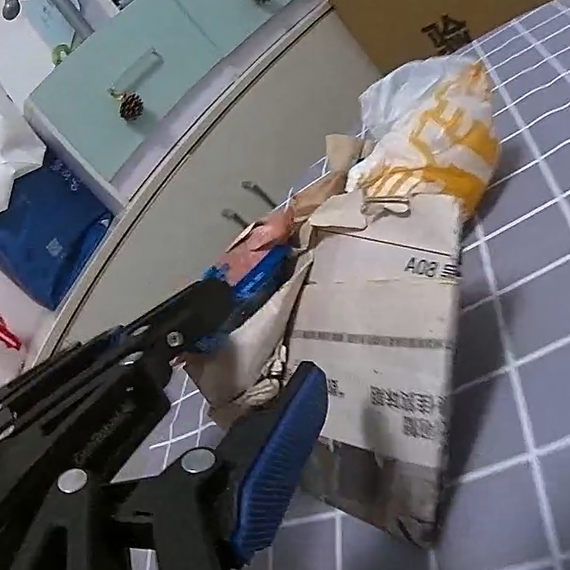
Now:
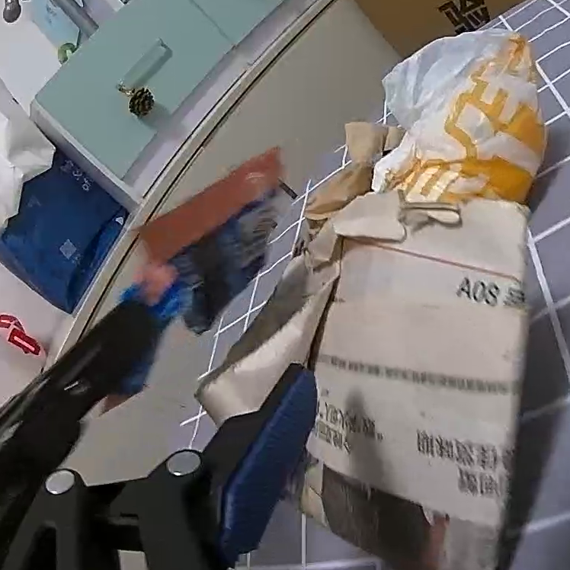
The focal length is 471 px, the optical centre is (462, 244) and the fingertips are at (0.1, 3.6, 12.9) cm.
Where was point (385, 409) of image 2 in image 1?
[346, 370]
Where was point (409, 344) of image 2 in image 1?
[366, 313]
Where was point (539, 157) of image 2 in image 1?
[491, 167]
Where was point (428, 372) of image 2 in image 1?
[380, 335]
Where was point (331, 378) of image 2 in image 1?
[304, 348]
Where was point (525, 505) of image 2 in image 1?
[463, 456]
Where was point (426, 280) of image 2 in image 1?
[381, 260]
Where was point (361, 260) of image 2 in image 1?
[331, 247]
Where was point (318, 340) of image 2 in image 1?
[294, 316]
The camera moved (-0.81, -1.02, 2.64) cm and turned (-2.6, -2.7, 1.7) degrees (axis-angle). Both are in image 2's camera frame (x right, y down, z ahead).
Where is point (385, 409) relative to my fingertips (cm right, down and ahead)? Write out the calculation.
Same point in image 1: (346, 370)
Lens distortion: small
Corrected for the turn = (346, 370) rotated by (2.6, 2.7, -1.7) degrees = (374, 349)
Shift in y = 349 - 409 = -60 px
Pixels from centre = 349 - 244 = 105 px
Depth = (focal length × move down - pixels from centre × move ahead) / shift = (471 × (-1.02) - 105 × 2.64) / (-60) = (-480.42 - 277.2) / (-60) = -757.62 / (-60) = 12.6 cm
Right of the camera ≈ -2.2 cm
Down from the camera ≈ 4.7 cm
From the fingertips = (right, down, depth) - fingertips = (-2.2, 4.7, 12.6) - (0.1, 3.6, 12.9) = (-2.3, 1.1, -0.3) cm
Would closing now pinch that exact spot? maybe
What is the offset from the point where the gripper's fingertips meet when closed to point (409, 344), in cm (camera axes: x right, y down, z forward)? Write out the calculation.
Same point in image 1: (366, 313)
Lens distortion: small
Corrected for the turn = (366, 313) rotated by (2.6, 2.7, -1.7) degrees = (391, 293)
Shift in y = 293 - 344 = -51 px
Pixels from centre = 293 - 244 = 49 px
Depth = (focal length × move down - pixels from centre × move ahead) / shift = (471 × (-1.02) - 49 × 2.64) / (-51) = (-480.42 - 129.36) / (-51) = -609.78 / (-51) = 12.0 cm
Right of the camera = (x - centre x) × depth / focal length = (409 - 462) × 12.0 / 471 = -1.4 cm
Down from the camera = (y - centre y) × depth / focal length = (344 - 244) × 12.0 / 471 = 2.5 cm
From the fingertips = (right, down, depth) - fingertips = (-1.4, 2.5, 12.0) - (0.1, 3.6, 12.9) = (-1.5, -1.1, -0.9) cm
Would closing now pinch that exact spot? maybe
